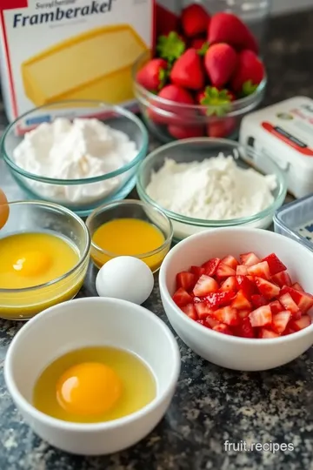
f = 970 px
Is it the white egg or the glass bowl at <199, 155> that's closer to the camera?
The white egg
Estimate the white ceramic bowl at <84, 334>'s real width, not how big it looks in the image.
4.6 in
If you measured the small glass bowl of melted butter at <129, 232> with a tape, what would you get along its longest side?
3.0 in
Hey, how wide's the white egg?
1.8 in
How broad is the glass bowl of strawberries at <201, 77>?
5.5 in
Which is the far one, the glass bowl of strawberries at <201, 77> or the white ceramic bowl at <84, 334>?
The glass bowl of strawberries
Give the depth of the small glass bowl of melted butter at <129, 232> relative to the camera.
34.6 in
